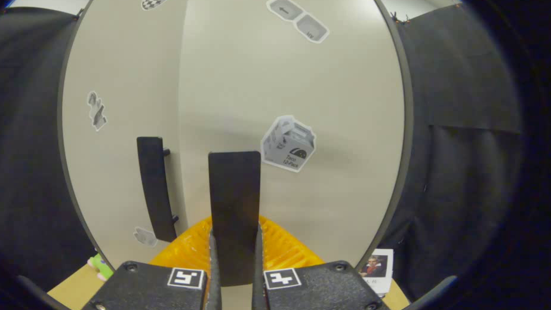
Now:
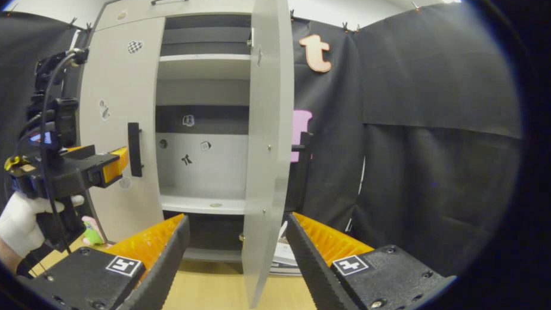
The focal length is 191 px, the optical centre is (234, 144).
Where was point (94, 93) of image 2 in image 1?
[81, 85]
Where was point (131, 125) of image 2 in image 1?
[145, 143]
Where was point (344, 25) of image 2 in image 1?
[393, 14]
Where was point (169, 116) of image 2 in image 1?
hidden
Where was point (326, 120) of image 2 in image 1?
hidden
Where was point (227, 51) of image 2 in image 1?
hidden
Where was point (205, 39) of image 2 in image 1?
hidden
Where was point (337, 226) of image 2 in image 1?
[392, 242]
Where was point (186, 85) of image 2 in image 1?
hidden
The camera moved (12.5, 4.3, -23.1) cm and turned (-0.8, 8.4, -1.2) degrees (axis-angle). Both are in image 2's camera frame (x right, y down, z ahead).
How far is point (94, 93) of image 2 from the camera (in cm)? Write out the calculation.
Same point in image 1: (81, 85)
Lens distortion: too large to triangulate
Depth by eye ≈ 40.2 cm
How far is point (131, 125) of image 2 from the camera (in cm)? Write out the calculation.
Same point in image 1: (145, 143)
Lens distortion: too large to triangulate
Depth by eye ≈ 39.5 cm
